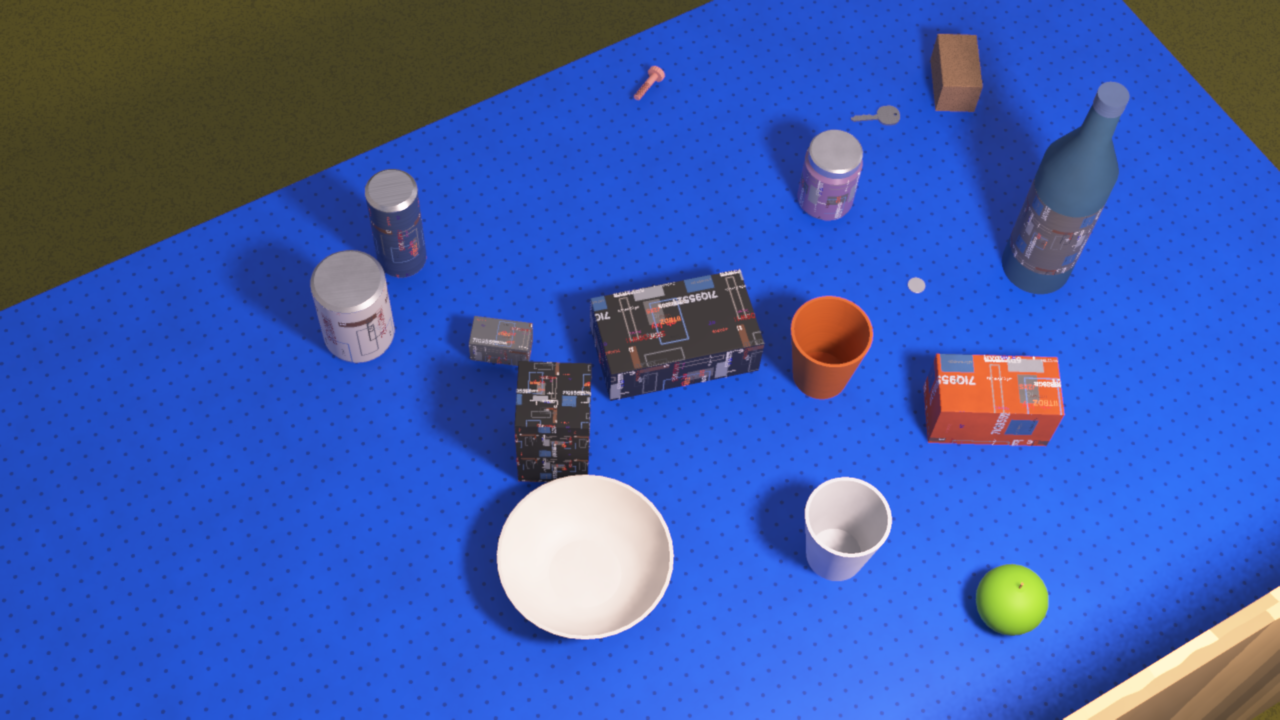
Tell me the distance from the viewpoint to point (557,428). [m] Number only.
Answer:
1.59
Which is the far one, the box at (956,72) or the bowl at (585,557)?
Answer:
box
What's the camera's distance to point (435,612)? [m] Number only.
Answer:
1.62
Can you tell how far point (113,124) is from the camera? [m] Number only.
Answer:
2.70
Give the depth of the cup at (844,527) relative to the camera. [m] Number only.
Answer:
1.67
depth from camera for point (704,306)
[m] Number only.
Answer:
1.73
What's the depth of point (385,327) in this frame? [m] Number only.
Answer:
1.72
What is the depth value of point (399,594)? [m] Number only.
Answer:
1.63
